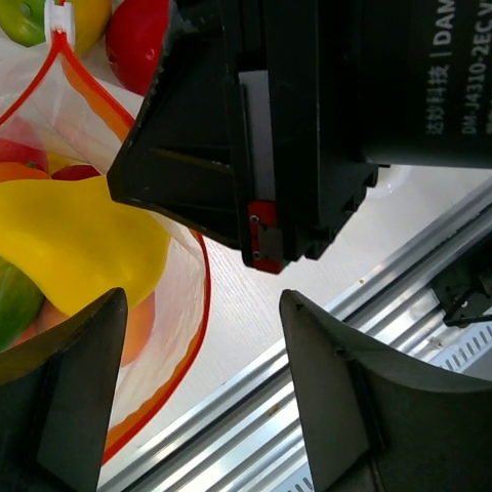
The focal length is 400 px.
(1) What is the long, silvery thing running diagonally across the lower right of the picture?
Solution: A grooved metal rail
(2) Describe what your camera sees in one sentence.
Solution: A black robotic gripper is near an orange-rimmed, whitish bag holding colourful fruit-like items, on a white surface beside a metal rail.
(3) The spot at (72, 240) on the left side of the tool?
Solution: Yes
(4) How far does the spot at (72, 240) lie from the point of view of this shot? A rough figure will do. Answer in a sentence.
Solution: The camera is separated from the spot at (72, 240) by 18 cm.
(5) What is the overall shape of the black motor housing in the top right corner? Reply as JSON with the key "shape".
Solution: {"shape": "cylindrical"}
